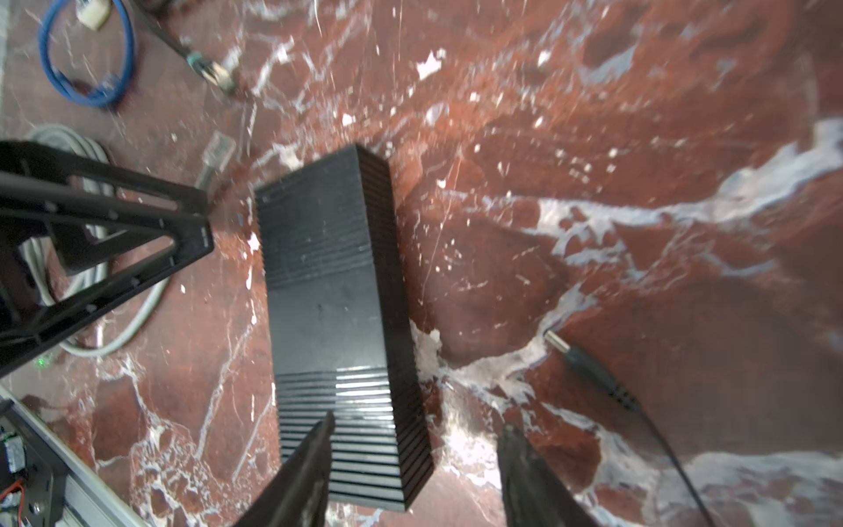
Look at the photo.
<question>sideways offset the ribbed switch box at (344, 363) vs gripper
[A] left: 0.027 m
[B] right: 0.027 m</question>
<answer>[A]</answer>
